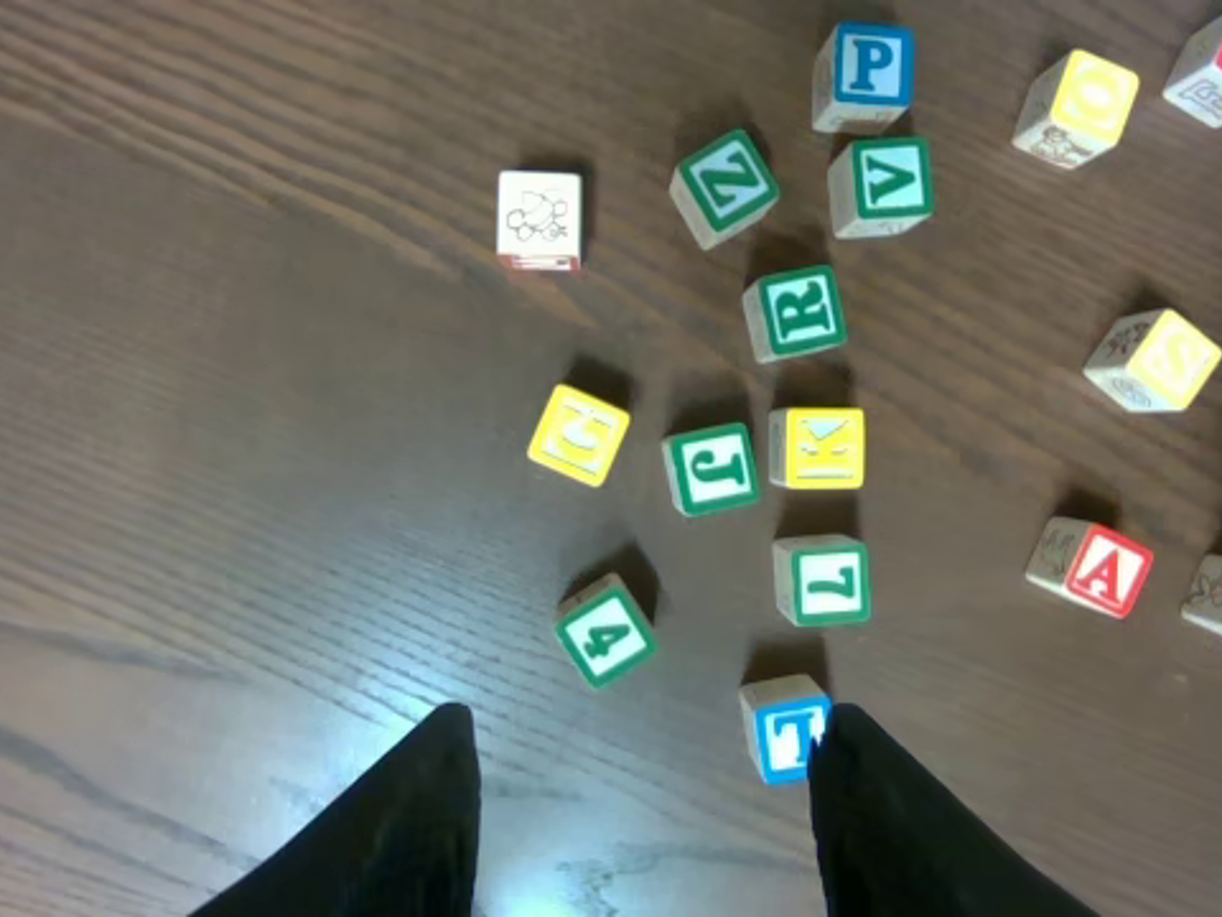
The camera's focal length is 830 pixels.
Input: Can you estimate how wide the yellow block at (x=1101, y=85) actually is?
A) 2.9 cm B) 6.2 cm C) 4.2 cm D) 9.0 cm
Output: A)
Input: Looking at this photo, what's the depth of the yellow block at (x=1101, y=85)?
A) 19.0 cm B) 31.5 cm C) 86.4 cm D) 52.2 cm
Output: B)
